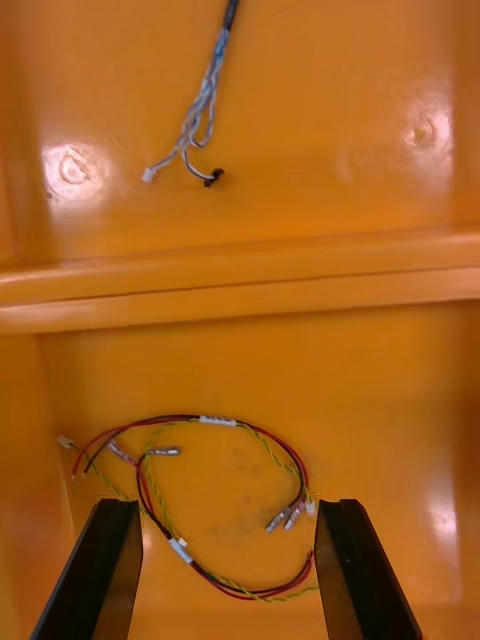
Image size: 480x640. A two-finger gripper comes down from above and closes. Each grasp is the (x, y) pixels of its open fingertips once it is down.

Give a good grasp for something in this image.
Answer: [[185, 196], [210, 144]]

